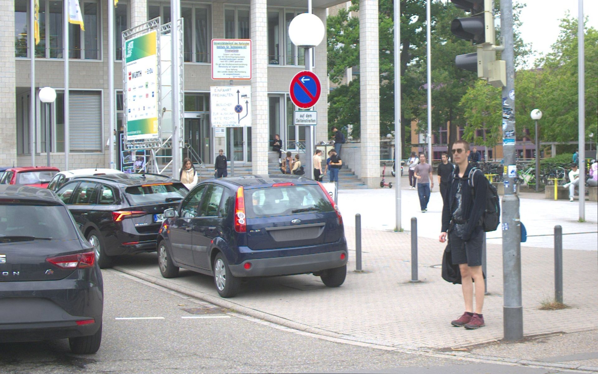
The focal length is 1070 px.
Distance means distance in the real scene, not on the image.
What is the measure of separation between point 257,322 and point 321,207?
209 cm

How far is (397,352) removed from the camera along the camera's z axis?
9.32 meters

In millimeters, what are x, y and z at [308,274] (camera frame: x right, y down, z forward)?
(136, 1102, 12944)

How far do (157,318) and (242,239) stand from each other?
5.70 feet

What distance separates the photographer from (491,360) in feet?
28.9

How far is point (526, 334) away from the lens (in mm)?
9302

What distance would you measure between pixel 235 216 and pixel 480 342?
14.4ft

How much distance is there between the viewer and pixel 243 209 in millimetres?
12927

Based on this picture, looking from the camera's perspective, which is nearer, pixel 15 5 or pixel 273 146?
pixel 15 5

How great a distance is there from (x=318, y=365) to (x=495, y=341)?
1811 mm

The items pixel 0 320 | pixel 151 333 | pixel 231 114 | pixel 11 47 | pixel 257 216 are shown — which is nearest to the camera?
pixel 0 320

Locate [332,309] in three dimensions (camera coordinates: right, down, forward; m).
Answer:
(0.40, 1.41, 12.06)

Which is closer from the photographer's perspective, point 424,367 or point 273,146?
point 424,367

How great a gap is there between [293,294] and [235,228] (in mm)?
1126

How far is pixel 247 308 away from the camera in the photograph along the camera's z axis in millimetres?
12492

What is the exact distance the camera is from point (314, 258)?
42.3 ft

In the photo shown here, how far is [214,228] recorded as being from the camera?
13087 mm

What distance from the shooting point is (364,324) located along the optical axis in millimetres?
10879

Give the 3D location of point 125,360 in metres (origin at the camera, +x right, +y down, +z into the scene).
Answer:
(-1.34, 1.38, 8.38)

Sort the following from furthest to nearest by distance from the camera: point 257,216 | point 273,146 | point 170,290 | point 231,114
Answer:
1. point 231,114
2. point 273,146
3. point 170,290
4. point 257,216

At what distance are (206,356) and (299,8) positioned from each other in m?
45.1

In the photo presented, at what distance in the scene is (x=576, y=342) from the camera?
9.42 metres

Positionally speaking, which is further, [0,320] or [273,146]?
[273,146]
